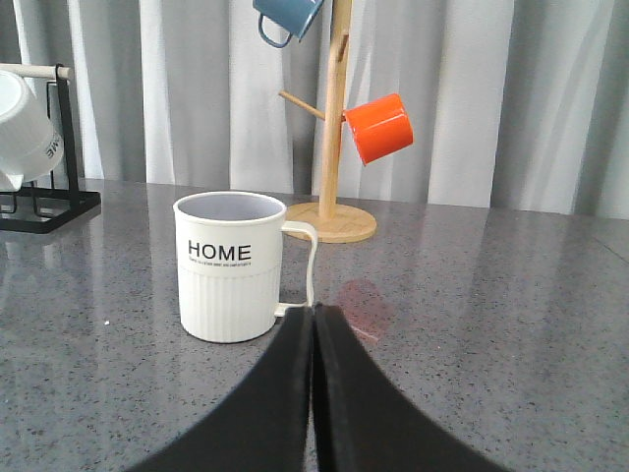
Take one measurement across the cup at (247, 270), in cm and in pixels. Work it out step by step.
Actual span ≈ 11.7 cm
Endpoints: (243, 192), (251, 338)
Apparent span = sqrt((251 - 243)^2 + (338 - 192)^2) = 146 px
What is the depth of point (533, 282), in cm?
49.4
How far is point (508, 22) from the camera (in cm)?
64.8
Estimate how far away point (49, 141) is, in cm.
54.6
